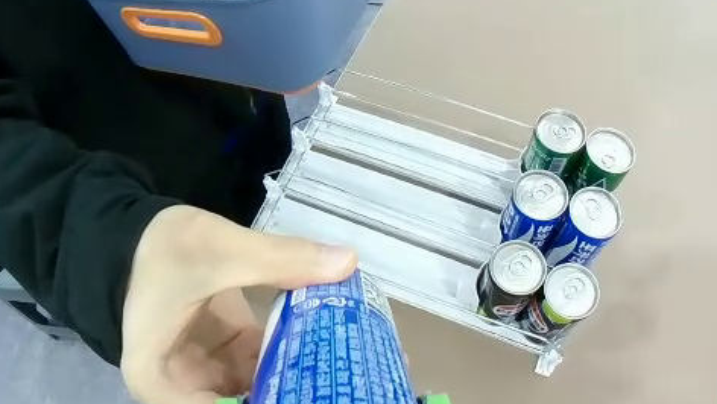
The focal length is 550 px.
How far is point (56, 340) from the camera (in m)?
1.588
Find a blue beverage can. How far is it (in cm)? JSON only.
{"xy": [535, 210], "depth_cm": 46.9}
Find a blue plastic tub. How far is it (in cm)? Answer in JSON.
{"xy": [275, 40], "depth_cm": 32.1}
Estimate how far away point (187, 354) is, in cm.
23.7
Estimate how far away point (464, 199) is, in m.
0.630
